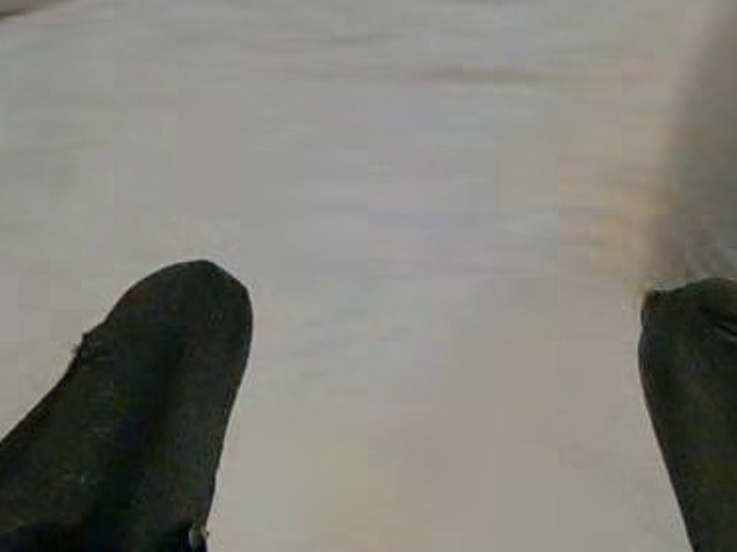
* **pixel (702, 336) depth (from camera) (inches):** 3
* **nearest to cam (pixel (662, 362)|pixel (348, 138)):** pixel (662, 362)
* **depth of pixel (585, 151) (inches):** 18
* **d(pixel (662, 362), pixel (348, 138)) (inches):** 18
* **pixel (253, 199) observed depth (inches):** 20
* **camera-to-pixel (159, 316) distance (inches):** 3
